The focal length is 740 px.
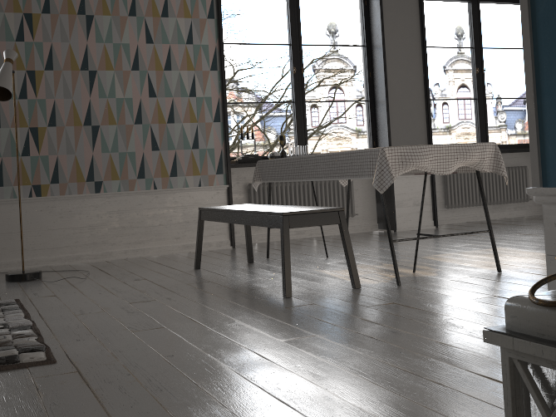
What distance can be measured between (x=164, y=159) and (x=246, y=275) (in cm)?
209

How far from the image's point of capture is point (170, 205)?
673 cm

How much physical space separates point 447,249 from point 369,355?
329 cm

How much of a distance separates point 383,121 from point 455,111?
3960 cm

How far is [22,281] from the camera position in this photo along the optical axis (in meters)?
5.36

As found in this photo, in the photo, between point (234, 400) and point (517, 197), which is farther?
point (517, 197)

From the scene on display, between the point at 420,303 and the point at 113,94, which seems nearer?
the point at 420,303

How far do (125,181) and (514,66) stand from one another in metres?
45.0

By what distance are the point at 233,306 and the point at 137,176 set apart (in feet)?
10.1

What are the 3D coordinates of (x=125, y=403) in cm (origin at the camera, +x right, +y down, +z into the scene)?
(-46, 59, 227)

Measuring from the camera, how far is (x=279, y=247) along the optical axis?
22.0 feet

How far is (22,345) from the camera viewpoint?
10.0ft

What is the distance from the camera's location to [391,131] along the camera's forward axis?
7.66 meters

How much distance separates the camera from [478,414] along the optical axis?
1991 mm

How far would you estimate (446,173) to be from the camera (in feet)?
14.1

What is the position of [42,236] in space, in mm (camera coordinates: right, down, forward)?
(-2004, 235, 6282)

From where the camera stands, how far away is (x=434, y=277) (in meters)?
4.44

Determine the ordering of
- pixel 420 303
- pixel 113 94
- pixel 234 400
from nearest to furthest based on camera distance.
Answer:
1. pixel 234 400
2. pixel 420 303
3. pixel 113 94

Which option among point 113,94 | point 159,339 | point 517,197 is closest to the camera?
point 159,339

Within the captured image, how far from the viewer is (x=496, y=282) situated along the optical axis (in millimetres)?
4089

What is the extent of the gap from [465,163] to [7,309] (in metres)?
2.75

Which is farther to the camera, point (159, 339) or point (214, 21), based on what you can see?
point (214, 21)

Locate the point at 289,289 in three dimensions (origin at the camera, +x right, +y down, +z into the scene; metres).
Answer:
(0.06, 0.43, 3.99)
